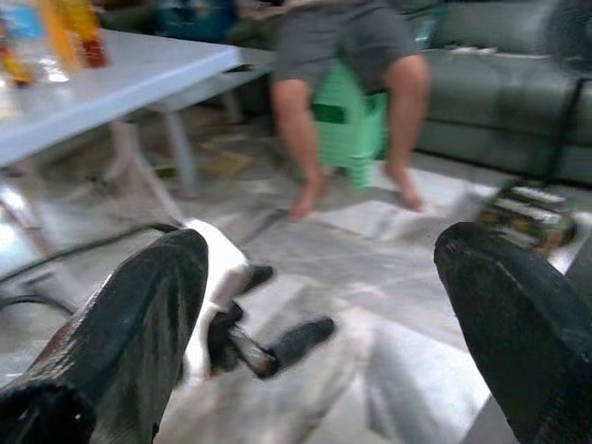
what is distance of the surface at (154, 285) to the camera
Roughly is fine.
3 inches.
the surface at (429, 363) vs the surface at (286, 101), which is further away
The surface at (286, 101).
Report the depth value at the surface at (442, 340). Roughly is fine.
41 inches.
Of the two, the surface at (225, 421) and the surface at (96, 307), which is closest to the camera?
The surface at (96, 307).
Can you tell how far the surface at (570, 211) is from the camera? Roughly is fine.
45 inches.
